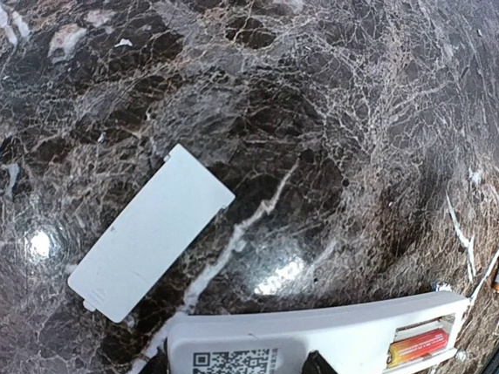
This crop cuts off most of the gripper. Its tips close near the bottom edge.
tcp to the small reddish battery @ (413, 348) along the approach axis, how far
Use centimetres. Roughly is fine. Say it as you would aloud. one centimetre
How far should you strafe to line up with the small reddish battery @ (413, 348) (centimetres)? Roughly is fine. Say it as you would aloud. right by eight centimetres
